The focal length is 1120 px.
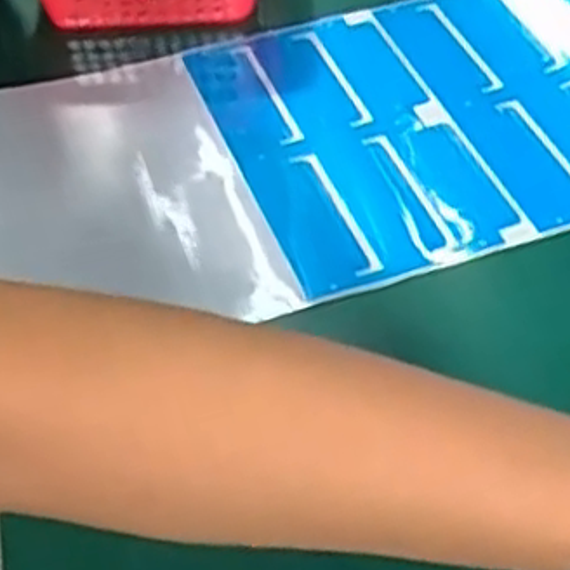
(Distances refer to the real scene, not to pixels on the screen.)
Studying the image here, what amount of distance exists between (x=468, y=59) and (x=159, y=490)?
0.368 m

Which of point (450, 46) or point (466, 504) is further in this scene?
point (450, 46)

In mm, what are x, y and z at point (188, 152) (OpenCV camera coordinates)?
(-47, -64, 542)

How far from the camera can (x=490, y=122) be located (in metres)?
0.572

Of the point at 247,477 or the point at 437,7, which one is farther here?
the point at 437,7

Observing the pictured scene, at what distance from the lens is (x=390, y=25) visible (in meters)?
0.617

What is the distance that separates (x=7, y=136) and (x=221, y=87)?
136mm

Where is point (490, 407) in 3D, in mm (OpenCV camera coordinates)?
(59, 35, 320)

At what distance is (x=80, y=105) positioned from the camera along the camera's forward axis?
0.562m

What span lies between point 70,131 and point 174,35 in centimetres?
7.7

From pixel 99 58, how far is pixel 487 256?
0.752 feet

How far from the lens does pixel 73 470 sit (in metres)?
0.306

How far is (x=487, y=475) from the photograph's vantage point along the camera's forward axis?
11.82 inches

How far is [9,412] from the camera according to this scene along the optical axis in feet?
0.980

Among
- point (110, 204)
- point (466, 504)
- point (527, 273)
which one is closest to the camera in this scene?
point (466, 504)

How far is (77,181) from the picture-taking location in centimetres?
57.7

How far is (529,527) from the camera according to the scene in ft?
0.991

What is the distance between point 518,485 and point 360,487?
0.137 feet

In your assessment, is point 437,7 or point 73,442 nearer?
point 73,442

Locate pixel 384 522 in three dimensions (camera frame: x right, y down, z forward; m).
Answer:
(0.027, 0.065, 0.312)

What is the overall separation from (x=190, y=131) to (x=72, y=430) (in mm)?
270

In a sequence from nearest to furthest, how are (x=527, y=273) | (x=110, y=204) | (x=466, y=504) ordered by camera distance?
(x=466, y=504), (x=527, y=273), (x=110, y=204)

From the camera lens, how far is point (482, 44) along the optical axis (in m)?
0.611
